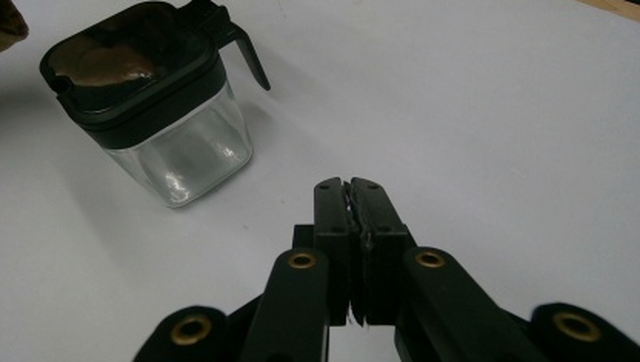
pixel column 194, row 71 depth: 15 centimetres
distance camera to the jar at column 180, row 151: 18 centimetres
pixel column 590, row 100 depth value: 24 centimetres
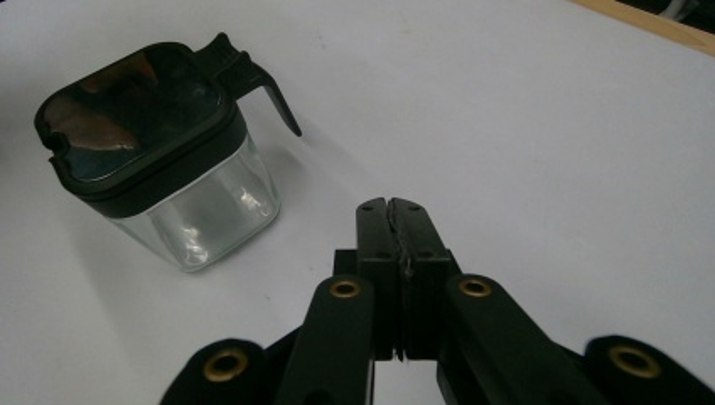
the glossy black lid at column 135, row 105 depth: 15 centimetres
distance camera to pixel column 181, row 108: 15 centimetres
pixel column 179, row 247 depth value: 18 centimetres
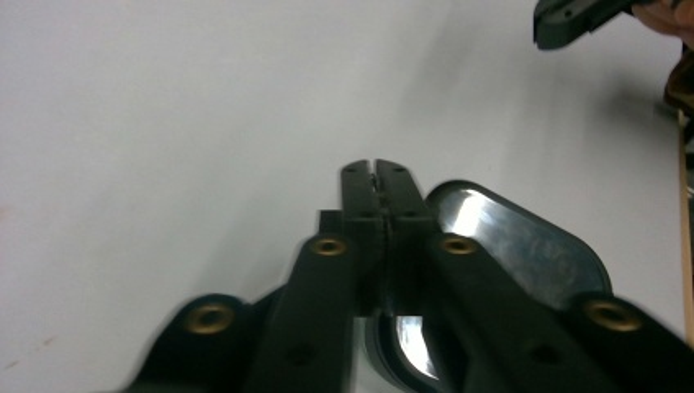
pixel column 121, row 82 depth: 22 centimetres
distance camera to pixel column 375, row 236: 8 centimetres
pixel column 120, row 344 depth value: 16 centimetres
